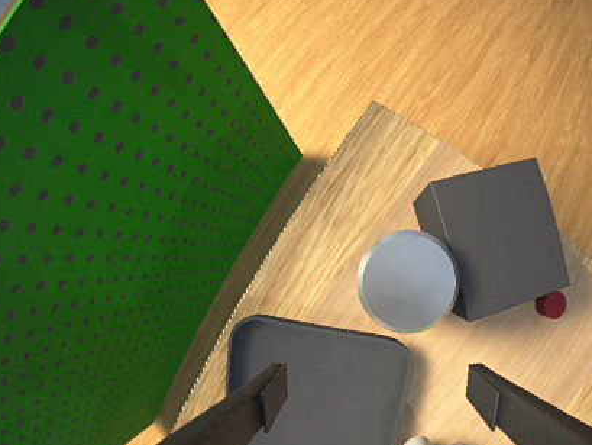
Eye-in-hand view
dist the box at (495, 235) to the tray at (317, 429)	28 cm
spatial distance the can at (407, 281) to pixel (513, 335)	19 cm
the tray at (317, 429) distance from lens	31 cm
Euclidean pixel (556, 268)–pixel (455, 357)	15 cm
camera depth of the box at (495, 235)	21 cm
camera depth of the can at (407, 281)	21 cm
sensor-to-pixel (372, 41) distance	100 cm
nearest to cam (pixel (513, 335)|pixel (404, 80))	pixel (513, 335)
